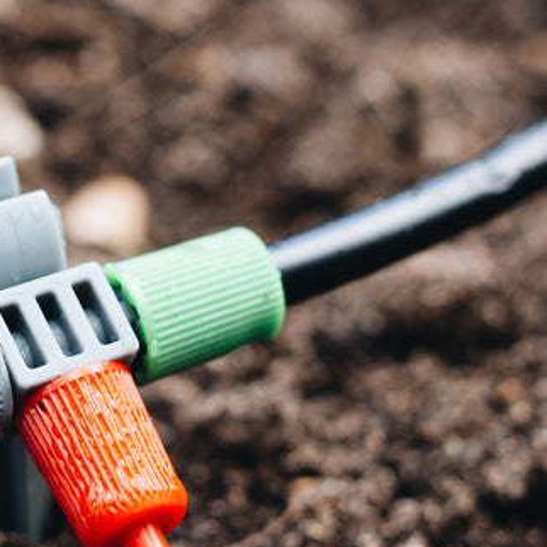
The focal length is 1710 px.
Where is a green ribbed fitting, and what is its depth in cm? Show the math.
Location: (199, 299)
Endpoints: (136, 321), (279, 272)
Span in pixels = sqrt((279 - 136)^2 + (321 - 272)^2) = 151 px
Physical span ≈ 1.5 cm
Distance from the camera = focal length * physical span / span in pixels = 1710 * 1.5 / 151 = 17.0 cm
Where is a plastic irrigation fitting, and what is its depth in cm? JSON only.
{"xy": [50, 360], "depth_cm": 16.4}
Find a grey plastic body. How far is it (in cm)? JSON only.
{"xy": [28, 306], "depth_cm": 16.7}
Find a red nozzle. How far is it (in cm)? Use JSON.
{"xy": [109, 469], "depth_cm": 16.2}
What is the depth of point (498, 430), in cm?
21.5
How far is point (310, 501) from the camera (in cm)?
20.7
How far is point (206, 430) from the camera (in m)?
0.216
